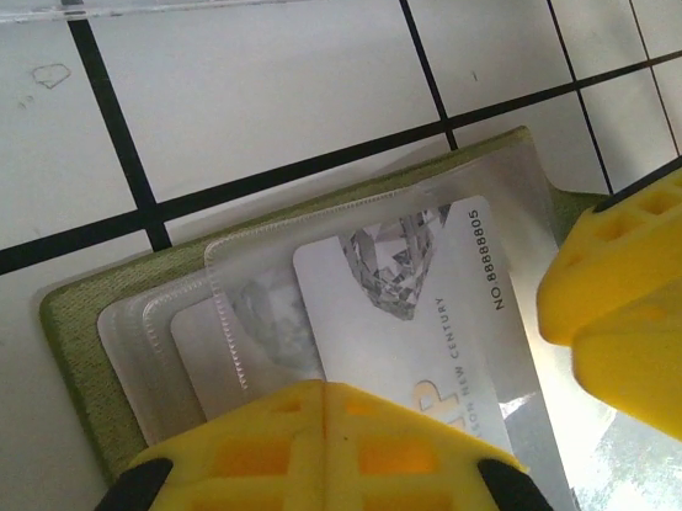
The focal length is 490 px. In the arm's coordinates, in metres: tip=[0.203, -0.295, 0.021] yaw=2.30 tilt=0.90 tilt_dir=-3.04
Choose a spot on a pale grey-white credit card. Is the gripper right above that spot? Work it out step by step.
Pale grey-white credit card: at (411, 326)
Spot straight below the gripper: (279, 401)
Gap right in the image ~ 0.023 m
Gap up in the image ~ 0.015 m
Image right, in the arm's axes = (cos(yaw), sin(yaw)) = (cos(2.30), sin(2.30)) = (-0.666, 0.746)
Image up, in the arm's axes = (-sin(yaw), cos(yaw)) = (-0.746, -0.666)
Move = gap right * image right + gap up * image up = 0.023 * (-0.666, 0.746) + 0.015 * (-0.746, -0.666) = (-0.027, 0.007) m
Goal = tip + move = (0.203, -0.295) + (-0.027, 0.007) = (0.176, -0.288) m
Distance to move = sqrt((-0.027)**2 + 0.007**2) = 0.028 m
Lined up (within 0.02 m)? 0.028 >= 0.02, so no
